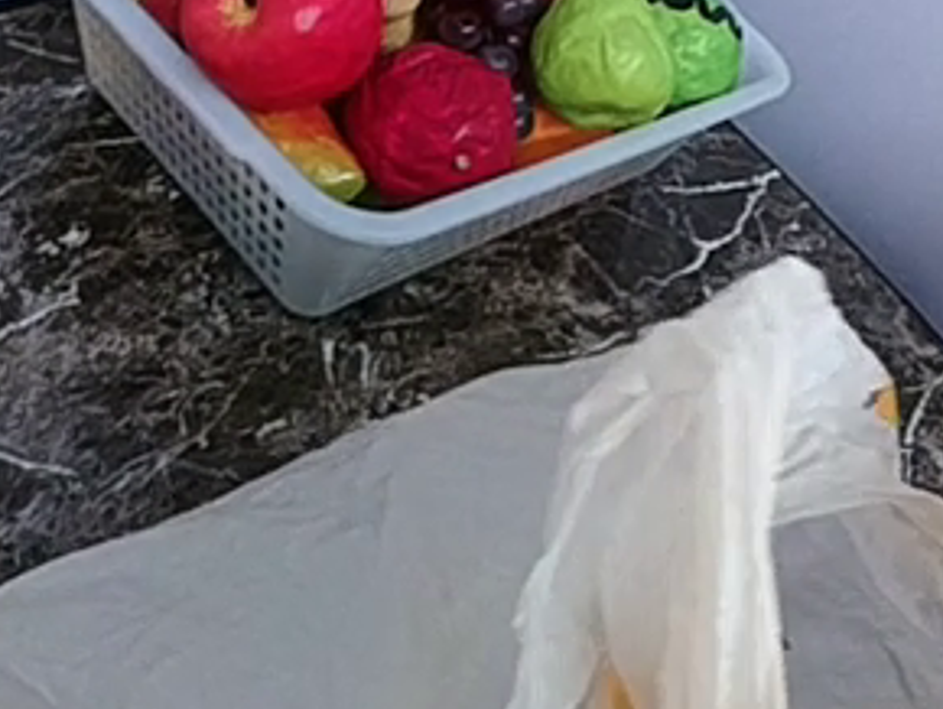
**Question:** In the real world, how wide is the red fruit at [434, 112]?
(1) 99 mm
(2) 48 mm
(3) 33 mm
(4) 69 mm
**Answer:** (4) 69 mm

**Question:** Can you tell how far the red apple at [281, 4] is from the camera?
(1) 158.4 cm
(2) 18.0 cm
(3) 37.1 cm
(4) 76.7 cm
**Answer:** (3) 37.1 cm

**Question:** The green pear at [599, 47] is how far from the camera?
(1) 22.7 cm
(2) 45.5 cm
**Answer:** (2) 45.5 cm

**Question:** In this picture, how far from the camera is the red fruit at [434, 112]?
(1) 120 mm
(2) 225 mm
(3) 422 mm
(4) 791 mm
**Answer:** (3) 422 mm

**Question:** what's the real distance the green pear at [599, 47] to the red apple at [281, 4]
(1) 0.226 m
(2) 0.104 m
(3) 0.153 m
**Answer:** (3) 0.153 m

